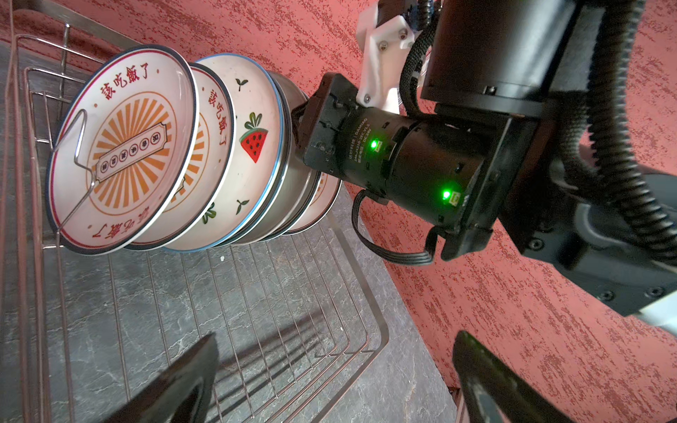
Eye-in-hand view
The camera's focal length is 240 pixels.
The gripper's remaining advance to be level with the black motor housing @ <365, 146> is 4.1 inches.
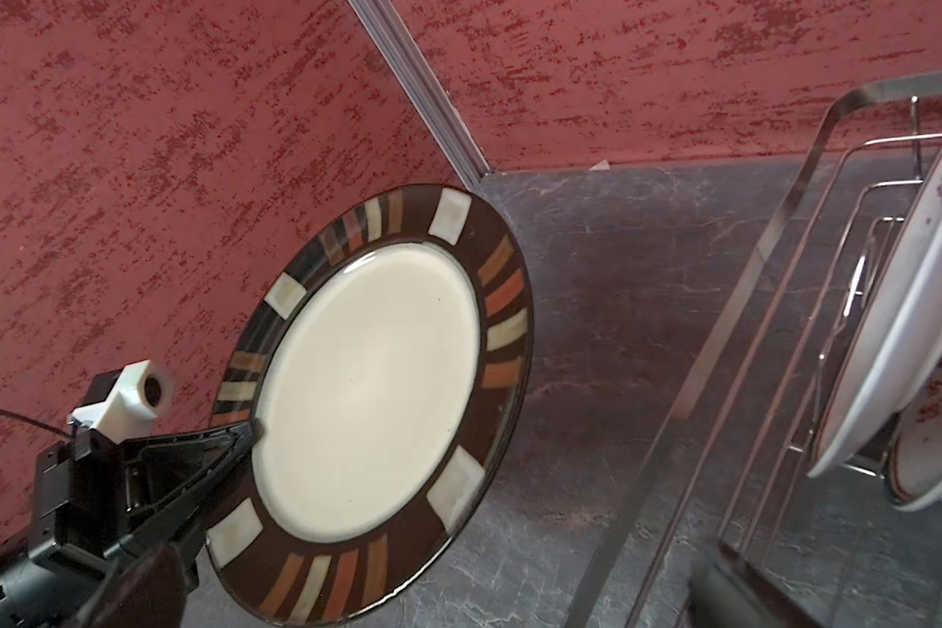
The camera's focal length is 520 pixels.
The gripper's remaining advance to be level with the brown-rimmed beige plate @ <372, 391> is 6.4 inches.
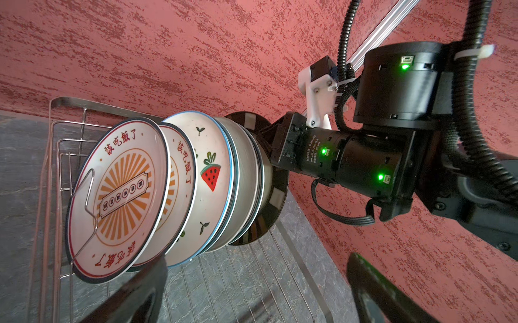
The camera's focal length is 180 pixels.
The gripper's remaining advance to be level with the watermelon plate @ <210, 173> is 5.9 inches.
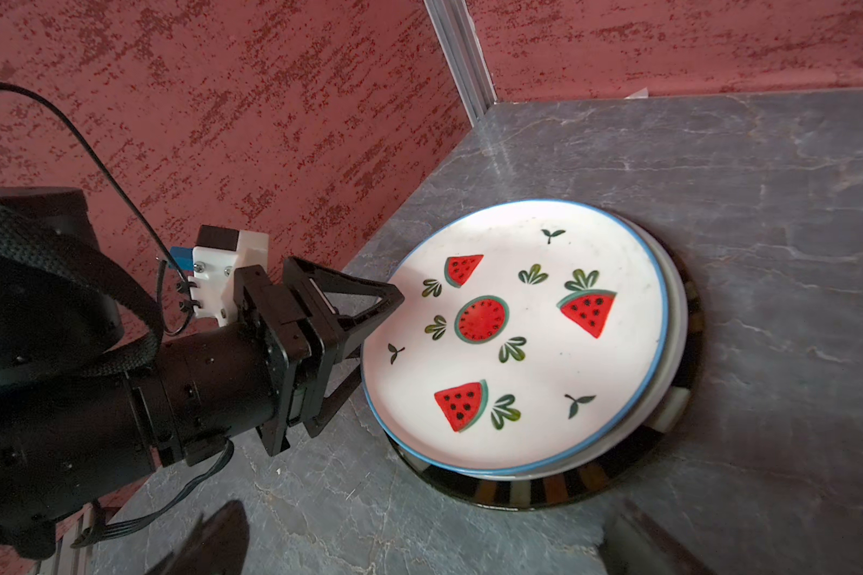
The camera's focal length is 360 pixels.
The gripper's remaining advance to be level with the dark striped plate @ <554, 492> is 2.7 inches.
